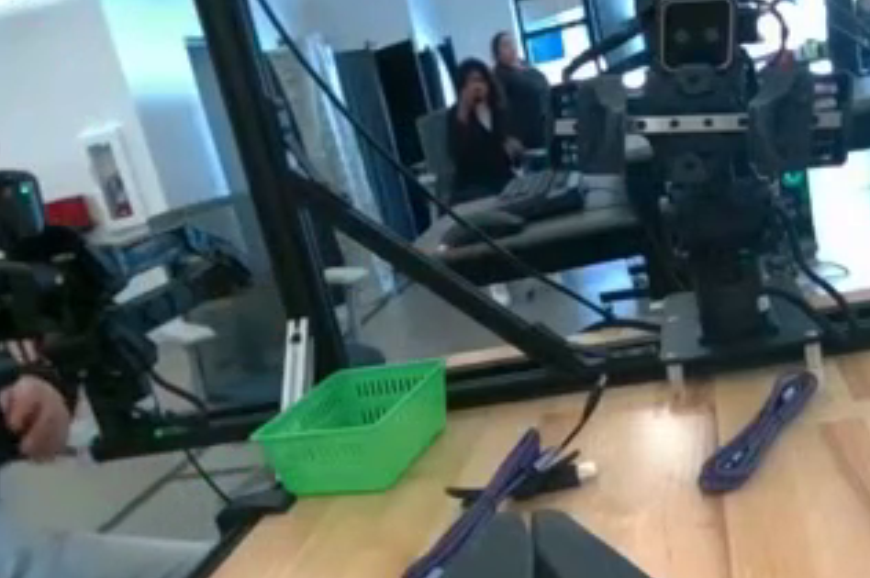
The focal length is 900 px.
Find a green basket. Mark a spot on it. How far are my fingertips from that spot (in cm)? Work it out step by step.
Where the fingertips would meet: pixel (531, 549), depth ≈ 10.9 cm
Green basket: pixel (345, 441), depth ≈ 65.2 cm
Ahead = object depth − fingertip depth = 65.2 − 10.9 = 54.3 cm
Right of the fingertips ≈ -8.3 cm
Down from the fingertips ≈ 1.4 cm
Distance = √(ahead² + right² + down²) = √(54.3² + (-8.3)² + 1.4²) = 54.9 cm
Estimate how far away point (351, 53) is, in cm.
473.9
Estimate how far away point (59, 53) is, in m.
4.699
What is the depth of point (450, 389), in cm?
81.3
